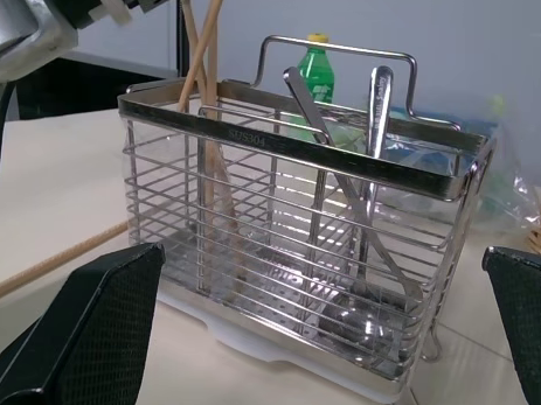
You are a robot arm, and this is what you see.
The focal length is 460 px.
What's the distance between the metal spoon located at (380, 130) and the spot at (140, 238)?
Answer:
Roughly 17.0 cm.
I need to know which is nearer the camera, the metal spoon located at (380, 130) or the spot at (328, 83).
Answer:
The metal spoon located at (380, 130) is closer to the camera.
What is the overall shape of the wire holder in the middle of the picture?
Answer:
A rectangular open-topped box
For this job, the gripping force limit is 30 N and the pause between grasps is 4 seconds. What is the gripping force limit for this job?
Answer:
The gripping force limit is 30 N.
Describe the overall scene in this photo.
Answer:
A metal wire utensil rack stands on a pale surface, holding metal utensils and wooden sticks. Behind it are a green object with a yellow top and some clear plastic packaging. Dark gripper fingers show at the left and right edges, and part of some other equipment is at the upper left.
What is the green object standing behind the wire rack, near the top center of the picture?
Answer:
Bottle
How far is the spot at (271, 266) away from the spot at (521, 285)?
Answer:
Roughly 18.2 cm.
